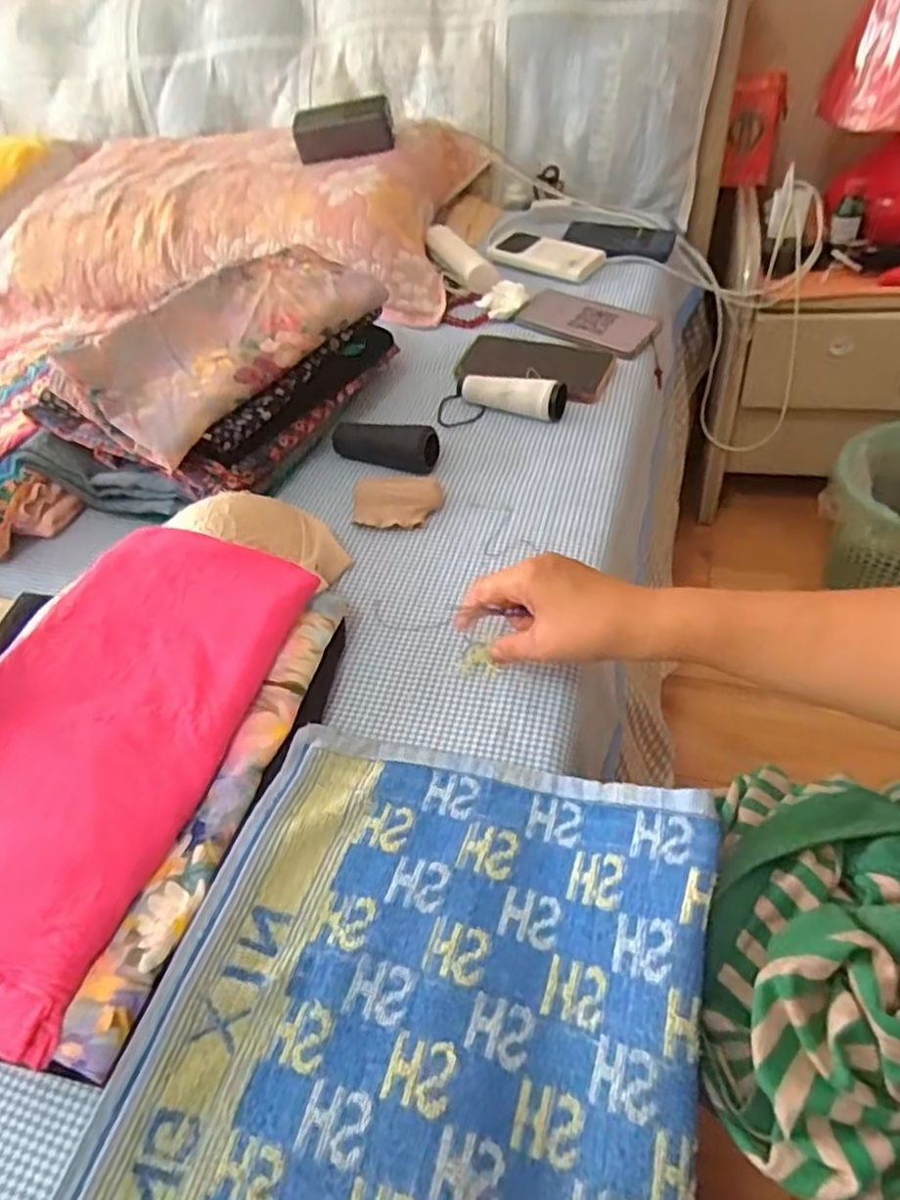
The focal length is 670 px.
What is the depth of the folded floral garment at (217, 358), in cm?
65.5
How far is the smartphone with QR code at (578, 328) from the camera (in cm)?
78.9
